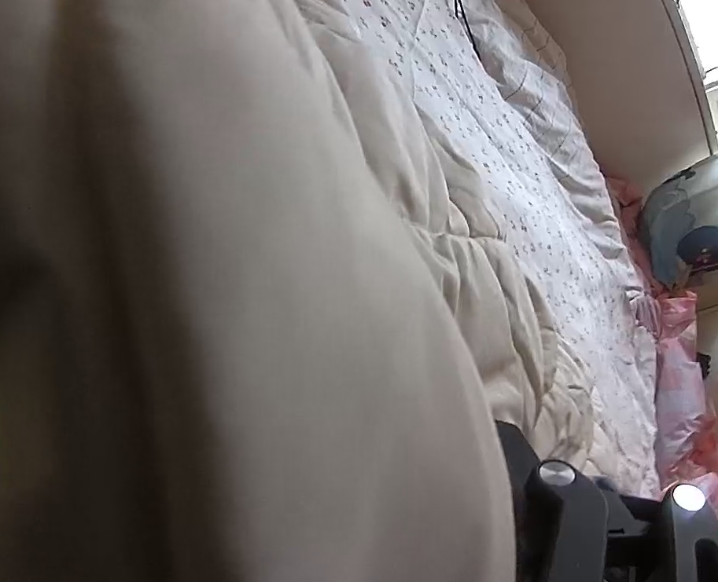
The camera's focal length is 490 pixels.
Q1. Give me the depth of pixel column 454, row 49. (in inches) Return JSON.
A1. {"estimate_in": 22.3}

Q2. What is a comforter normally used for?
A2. It keeps a person warm in bed.

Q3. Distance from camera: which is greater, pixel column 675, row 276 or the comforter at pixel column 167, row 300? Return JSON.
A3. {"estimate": "pixel column 675, row 276"}

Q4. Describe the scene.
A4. A thick beige comforter fills much of the view, lying on a bed with a white sheet dotted with a small floral print. Pink plastic-like material and a rounded bluish object are at the right, near a plain wall and a bright window. Part of a black gripper shows at the bottom right.

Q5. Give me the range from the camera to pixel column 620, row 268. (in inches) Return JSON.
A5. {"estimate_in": 38.7}

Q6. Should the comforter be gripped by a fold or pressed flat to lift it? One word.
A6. Fold

